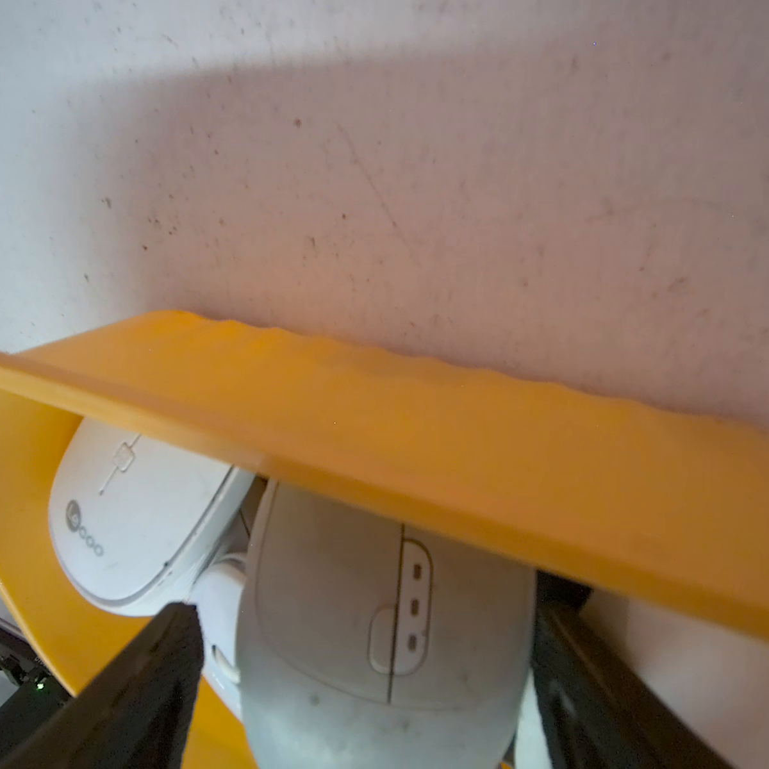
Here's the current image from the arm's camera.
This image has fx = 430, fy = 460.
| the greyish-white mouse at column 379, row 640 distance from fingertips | 1.1 cm |
